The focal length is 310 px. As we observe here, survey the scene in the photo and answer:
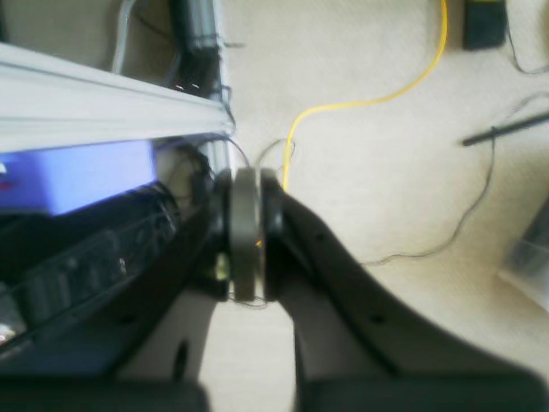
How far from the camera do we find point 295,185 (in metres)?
0.858

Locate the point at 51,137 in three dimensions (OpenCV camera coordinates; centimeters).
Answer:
(-15.6, -4.8, 20.9)

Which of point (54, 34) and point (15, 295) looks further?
point (54, 34)

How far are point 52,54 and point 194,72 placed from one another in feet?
1.482

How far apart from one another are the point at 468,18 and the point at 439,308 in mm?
751

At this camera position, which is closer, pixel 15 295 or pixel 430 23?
pixel 15 295

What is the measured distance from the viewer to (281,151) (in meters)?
0.833

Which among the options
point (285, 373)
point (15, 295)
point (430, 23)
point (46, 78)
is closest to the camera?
point (46, 78)

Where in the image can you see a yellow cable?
(346, 105)

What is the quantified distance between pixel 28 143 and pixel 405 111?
792mm

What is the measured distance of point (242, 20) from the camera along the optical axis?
74.5 centimetres

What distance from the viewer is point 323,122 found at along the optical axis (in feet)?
2.647

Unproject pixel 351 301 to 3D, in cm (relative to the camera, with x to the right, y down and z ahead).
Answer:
(1.5, 1.9, 6.4)

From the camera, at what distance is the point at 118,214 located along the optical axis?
0.653 metres

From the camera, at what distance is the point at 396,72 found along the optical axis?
76.8 centimetres

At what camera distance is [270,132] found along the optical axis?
819 mm

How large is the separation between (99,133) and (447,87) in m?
0.793

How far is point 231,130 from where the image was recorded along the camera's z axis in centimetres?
79.9
